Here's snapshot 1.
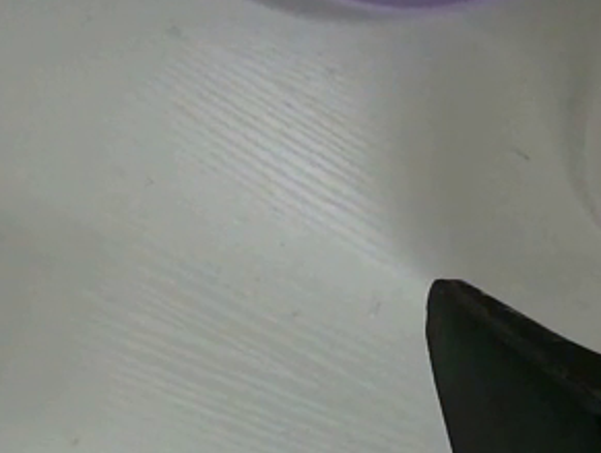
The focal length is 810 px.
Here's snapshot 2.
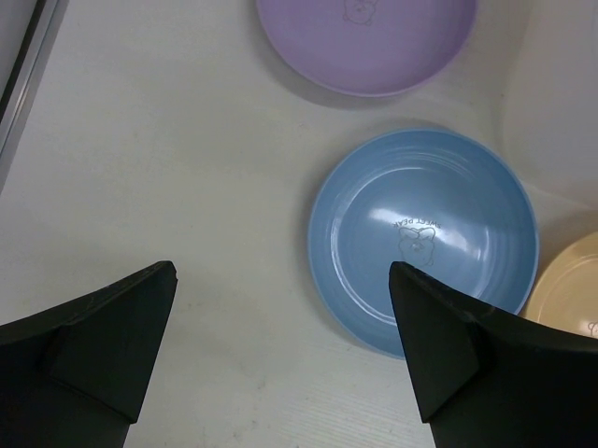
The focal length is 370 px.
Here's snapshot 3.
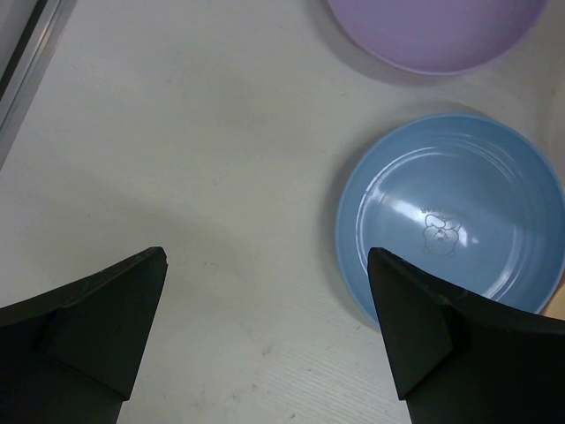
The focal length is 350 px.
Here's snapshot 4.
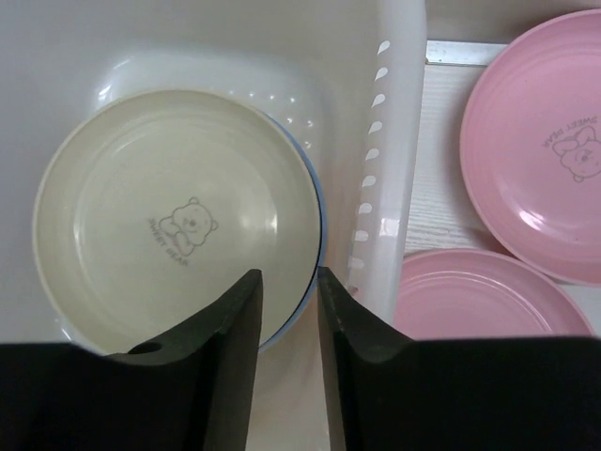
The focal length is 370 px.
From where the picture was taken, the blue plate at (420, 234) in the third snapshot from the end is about 33 centimeters away.
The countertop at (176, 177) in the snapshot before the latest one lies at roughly 30 centimeters from the camera.
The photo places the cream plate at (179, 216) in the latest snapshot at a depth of 29 centimeters.
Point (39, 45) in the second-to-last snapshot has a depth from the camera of 30 centimeters.
